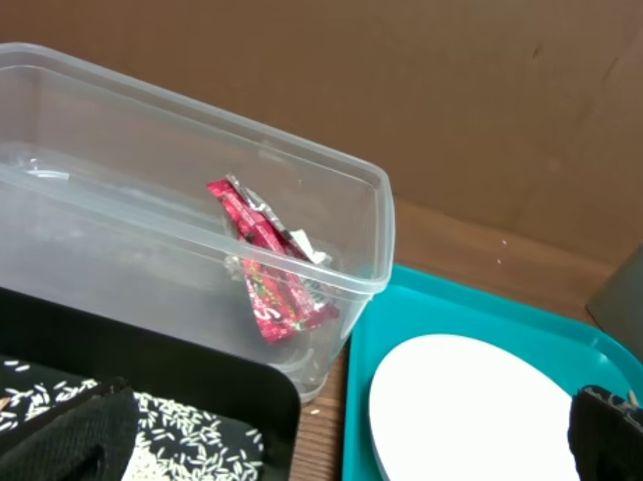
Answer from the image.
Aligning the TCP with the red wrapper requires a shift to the left.
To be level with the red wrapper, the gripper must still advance 14 cm.
